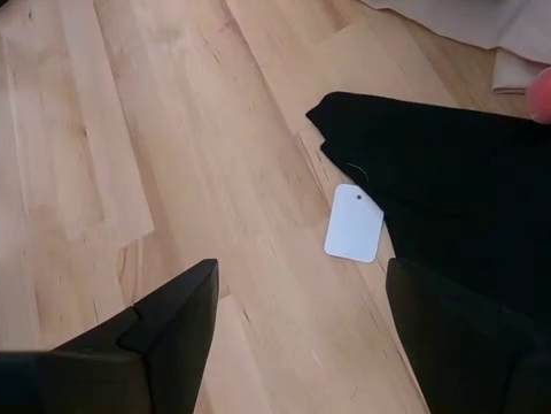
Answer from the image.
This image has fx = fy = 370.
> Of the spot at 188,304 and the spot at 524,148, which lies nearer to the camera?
The spot at 188,304.
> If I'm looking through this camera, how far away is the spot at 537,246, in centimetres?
21.8 centimeters.
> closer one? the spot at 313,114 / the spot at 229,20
The spot at 313,114.
